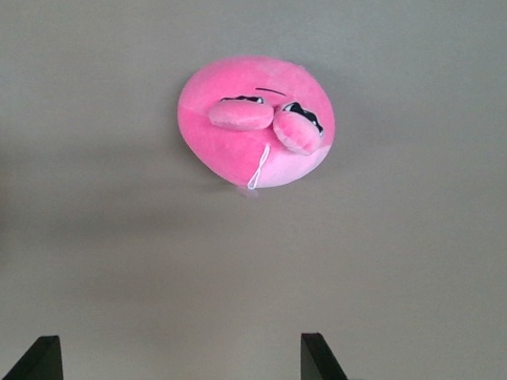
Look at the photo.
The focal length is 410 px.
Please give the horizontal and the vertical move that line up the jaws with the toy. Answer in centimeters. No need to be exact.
right by 5 cm and up by 10 cm

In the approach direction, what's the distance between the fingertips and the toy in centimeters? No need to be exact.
23 cm

